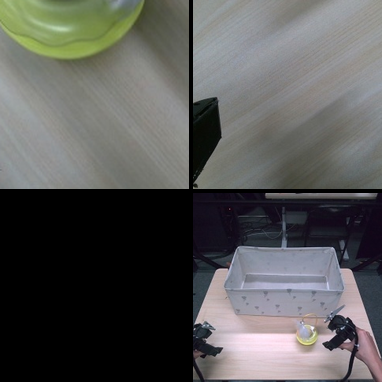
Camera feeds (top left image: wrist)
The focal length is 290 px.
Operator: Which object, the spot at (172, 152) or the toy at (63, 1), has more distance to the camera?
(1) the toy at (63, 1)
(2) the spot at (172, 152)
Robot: (2)
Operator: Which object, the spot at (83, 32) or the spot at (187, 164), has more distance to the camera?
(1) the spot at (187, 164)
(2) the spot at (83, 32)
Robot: (1)
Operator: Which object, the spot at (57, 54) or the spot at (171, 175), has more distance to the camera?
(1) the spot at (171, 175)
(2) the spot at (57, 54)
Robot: (1)
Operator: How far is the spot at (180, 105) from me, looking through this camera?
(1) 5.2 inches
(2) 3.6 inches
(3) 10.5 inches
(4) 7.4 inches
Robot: (4)
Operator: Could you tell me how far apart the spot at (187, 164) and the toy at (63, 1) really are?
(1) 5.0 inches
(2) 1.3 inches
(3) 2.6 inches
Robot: (1)
